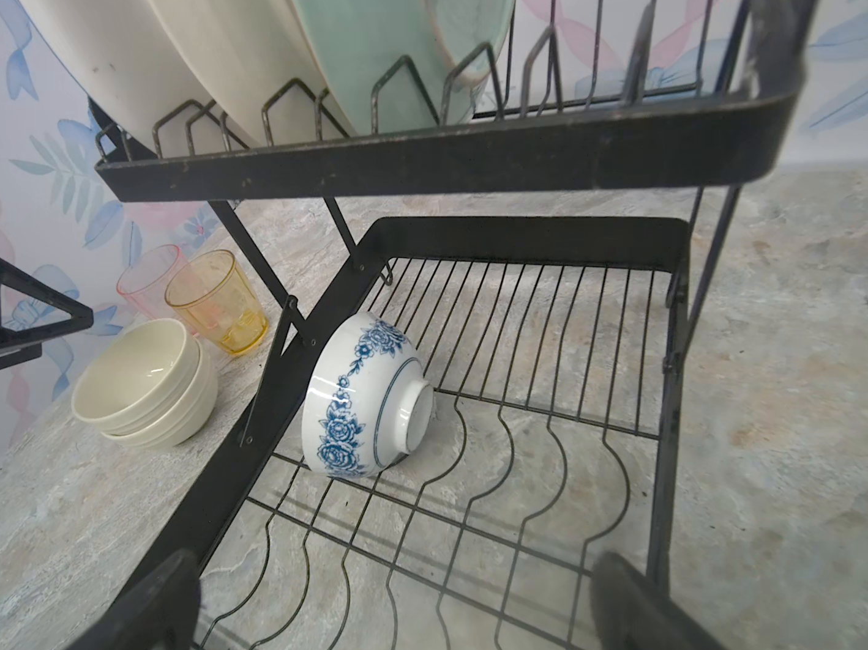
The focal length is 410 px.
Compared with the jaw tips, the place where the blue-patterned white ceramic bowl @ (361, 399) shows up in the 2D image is higher.
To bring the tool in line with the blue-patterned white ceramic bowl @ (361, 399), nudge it left.
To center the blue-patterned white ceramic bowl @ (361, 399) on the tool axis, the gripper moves 1.8 centimeters left and 5.4 centimeters down.
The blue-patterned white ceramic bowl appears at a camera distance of 24.7 centimeters.
